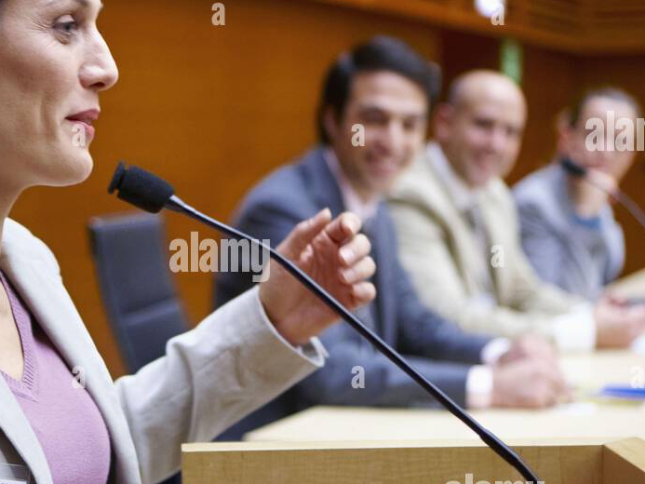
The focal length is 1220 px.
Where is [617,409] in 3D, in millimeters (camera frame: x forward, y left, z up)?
(2663, -628, -358)

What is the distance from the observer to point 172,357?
156 centimetres

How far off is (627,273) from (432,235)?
20.5 ft

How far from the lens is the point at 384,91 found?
3380 mm

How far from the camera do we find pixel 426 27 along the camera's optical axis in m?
7.34

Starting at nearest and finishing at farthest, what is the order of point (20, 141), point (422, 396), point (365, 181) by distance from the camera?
point (20, 141) → point (422, 396) → point (365, 181)

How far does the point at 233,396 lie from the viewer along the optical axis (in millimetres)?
1542

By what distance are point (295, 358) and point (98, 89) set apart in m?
0.42

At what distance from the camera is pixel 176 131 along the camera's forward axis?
15.5 ft

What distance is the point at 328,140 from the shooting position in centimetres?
349

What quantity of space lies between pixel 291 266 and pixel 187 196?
139 inches

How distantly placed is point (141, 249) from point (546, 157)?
676 cm

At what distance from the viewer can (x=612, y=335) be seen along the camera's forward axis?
3.57 meters

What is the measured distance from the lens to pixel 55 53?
4.15 feet

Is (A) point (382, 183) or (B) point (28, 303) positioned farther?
(A) point (382, 183)

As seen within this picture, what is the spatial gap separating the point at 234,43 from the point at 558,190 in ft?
4.86

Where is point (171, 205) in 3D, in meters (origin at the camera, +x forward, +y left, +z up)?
(1.37, 0.17, 0.04)

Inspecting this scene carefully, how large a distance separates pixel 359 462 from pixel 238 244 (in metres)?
1.69

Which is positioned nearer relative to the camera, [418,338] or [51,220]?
[418,338]

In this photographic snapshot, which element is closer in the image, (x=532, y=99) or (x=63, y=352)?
(x=63, y=352)

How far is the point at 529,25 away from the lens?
27.7ft

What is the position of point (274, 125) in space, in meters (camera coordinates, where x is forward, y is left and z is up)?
(5.56, 0.22, 0.53)

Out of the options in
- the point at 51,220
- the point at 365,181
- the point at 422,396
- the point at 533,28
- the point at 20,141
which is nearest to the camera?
the point at 20,141
